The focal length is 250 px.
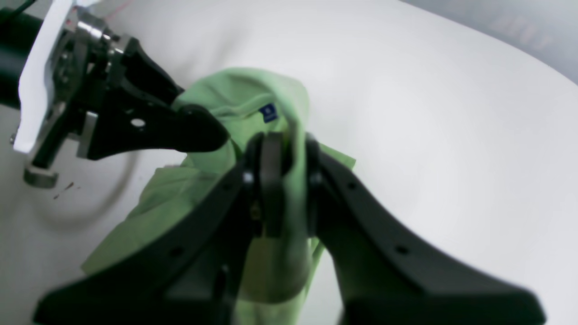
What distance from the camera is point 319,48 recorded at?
1.221 ft

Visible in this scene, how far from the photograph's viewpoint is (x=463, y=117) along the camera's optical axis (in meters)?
0.324

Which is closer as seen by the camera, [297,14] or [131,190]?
[131,190]

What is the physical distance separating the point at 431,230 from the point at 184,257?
10.98 inches

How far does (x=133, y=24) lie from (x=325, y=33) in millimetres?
308

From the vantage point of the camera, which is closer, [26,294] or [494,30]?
[26,294]

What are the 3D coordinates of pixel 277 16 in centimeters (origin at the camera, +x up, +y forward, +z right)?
(23.8, 40.0, -2.0)

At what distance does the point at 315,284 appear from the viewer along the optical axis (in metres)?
0.245

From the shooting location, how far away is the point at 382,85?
0.345 metres

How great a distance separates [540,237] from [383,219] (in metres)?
0.319

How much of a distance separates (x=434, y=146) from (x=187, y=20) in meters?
0.413

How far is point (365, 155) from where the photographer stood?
11.92 inches

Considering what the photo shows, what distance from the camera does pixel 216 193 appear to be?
82mm

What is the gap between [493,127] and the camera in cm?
31.8

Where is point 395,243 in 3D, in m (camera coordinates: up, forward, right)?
(-0.019, 0.059, 0.025)

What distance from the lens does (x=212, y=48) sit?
373mm

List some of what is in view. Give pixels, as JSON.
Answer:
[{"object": "small blue label", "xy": [268, 113]}]
